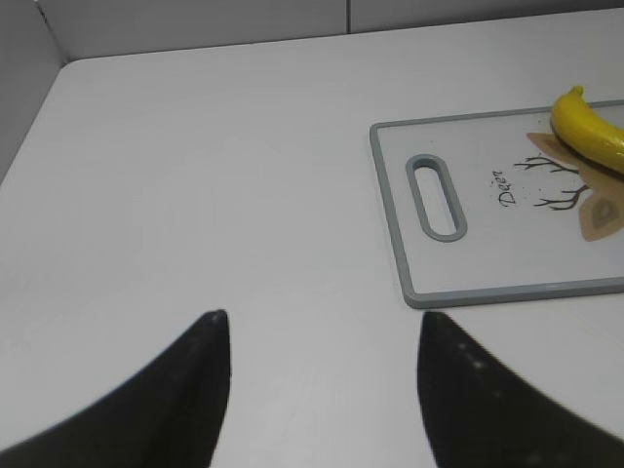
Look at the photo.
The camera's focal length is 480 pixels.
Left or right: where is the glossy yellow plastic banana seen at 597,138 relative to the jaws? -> right
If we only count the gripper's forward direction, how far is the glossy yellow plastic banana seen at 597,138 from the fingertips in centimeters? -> 34.0 cm
